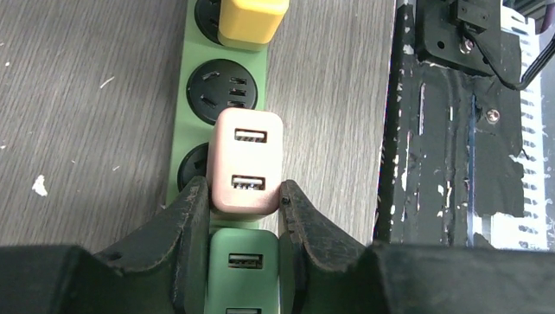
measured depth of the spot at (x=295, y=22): 10 inches.
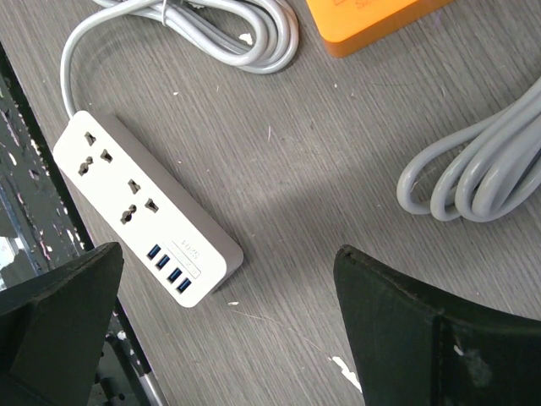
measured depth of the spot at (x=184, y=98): 10 inches.
